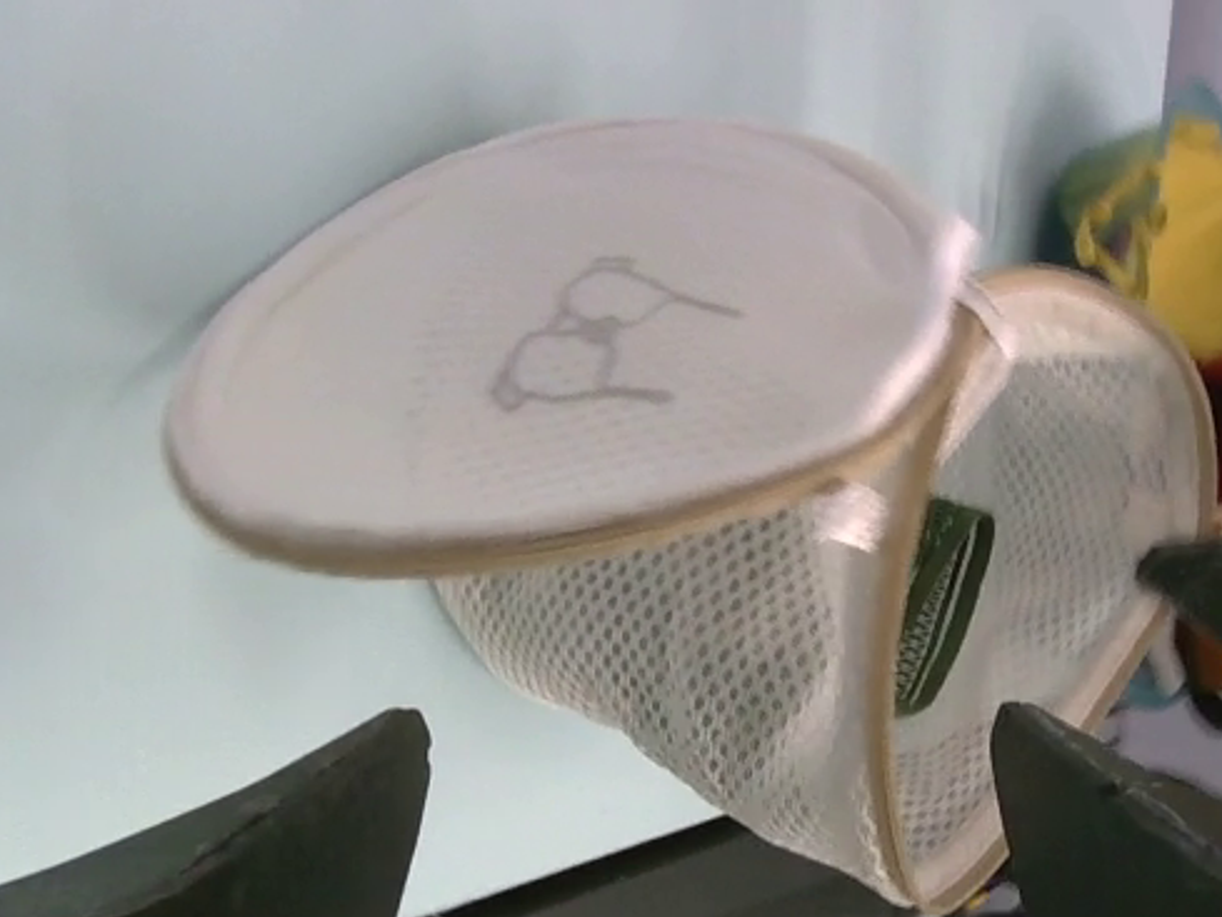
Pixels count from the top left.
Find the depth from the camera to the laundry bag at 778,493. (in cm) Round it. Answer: 15 centimetres.
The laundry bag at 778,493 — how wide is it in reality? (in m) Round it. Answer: 0.15 metres.
